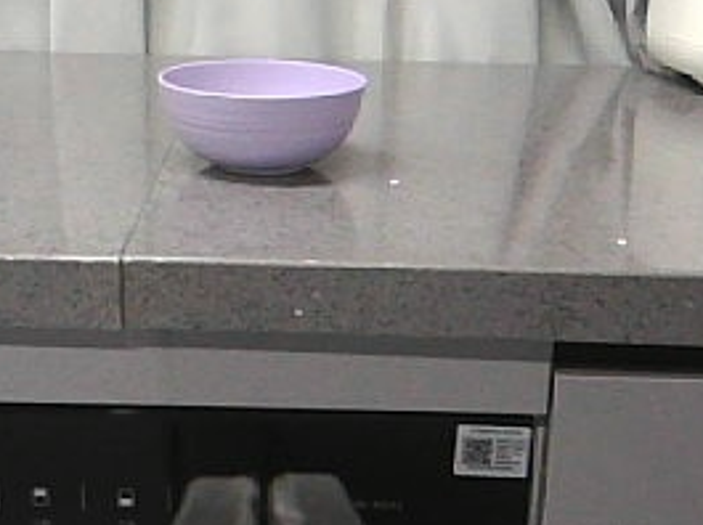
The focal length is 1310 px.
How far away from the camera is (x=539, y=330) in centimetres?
69.1

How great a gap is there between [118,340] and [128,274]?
44 millimetres

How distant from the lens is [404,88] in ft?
3.794

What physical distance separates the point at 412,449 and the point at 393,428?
0.054 feet

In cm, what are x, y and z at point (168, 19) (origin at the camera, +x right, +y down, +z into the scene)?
(-17.9, -23.9, 128.8)

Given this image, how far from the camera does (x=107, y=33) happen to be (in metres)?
1.277

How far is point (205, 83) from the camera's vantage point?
2.933ft

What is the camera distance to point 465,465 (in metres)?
0.737

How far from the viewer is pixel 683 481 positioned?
73.7 centimetres

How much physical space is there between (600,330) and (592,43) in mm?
672

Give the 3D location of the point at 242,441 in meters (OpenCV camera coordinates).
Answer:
(-0.060, 0.099, 0.726)

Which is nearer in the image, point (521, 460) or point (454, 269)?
point (454, 269)

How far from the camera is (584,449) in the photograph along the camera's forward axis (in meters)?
0.731

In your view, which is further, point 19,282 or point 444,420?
point 444,420

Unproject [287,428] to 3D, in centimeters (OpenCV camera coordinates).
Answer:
(-3.5, 9.1, 72.5)

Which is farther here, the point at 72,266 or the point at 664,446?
the point at 664,446

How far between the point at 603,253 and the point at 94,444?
29.4cm

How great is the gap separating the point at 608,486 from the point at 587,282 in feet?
0.417

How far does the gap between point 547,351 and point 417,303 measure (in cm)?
7.9

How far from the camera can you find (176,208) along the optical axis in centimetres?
76.2

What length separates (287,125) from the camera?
797 millimetres
